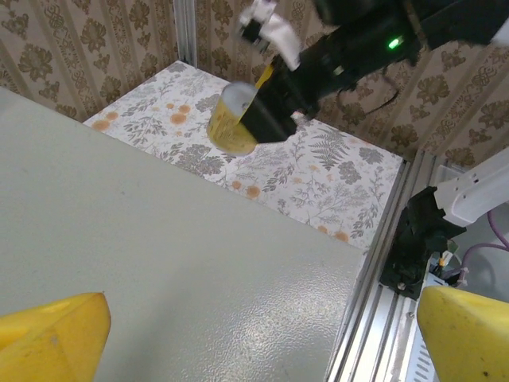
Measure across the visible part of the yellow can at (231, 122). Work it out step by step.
Physical span ≈ 9.0 cm
Endpoints: (231, 84), (232, 154)
Span in the image = √((232 − 231)² + (154 − 84)²) = 70 px
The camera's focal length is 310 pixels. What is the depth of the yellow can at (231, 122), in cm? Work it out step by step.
Distance = focal length × physical span / span in the image = 310 × 9.0 / 70 = 39.9 cm
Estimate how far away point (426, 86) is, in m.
0.683
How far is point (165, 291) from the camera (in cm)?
16.9
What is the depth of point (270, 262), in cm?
18.6
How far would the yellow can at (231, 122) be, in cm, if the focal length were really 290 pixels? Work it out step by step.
Distance = focal length × physical span / span in the image = 290 × 9.0 / 70 = 37.3 cm
